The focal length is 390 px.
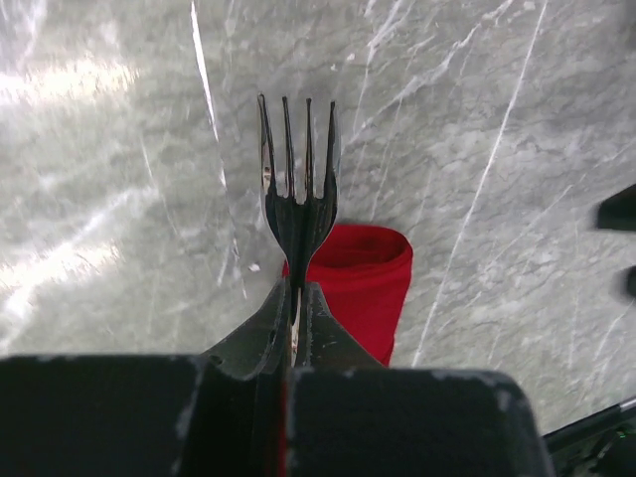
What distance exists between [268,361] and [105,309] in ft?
0.574

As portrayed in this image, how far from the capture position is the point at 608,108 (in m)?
0.282

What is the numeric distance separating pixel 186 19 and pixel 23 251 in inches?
5.43

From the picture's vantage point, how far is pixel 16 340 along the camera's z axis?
0.202 m

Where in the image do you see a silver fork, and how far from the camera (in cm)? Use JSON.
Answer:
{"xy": [300, 217], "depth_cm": 13.2}

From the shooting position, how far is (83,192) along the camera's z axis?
0.623 feet

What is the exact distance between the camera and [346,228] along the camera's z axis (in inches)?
9.21

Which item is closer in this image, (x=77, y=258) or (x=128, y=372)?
(x=128, y=372)

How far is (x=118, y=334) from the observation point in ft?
0.717

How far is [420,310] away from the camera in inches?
11.24

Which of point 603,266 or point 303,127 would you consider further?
point 603,266

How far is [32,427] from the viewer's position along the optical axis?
3.0 centimetres

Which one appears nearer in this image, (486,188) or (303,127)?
(303,127)

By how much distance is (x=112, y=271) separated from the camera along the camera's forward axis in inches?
8.12

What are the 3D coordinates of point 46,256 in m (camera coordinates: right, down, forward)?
(-0.136, 0.008, 0.194)

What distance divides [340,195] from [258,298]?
0.263ft

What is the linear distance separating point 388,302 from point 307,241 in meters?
0.114

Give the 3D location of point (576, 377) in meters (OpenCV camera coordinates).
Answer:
(0.257, 0.135, 0.381)
